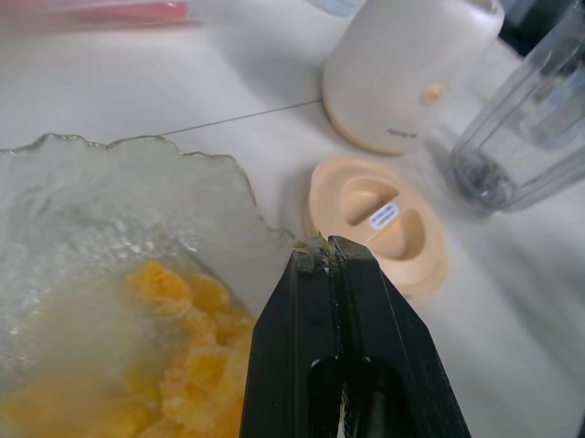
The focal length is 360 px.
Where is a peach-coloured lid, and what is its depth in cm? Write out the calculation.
Position in the image: (360, 203)
Edges: (311, 179), (447, 264)
Apparent size = sqrt((447 - 311)^2 + (264 - 179)^2) = 160 px
Actual size: about 13.7 cm
Depth = focal length * actual size / apparent size = 360 * 13.7 / 160 = 30.8 cm
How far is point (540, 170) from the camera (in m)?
0.34
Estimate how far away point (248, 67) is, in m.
0.38
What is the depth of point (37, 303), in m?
0.17
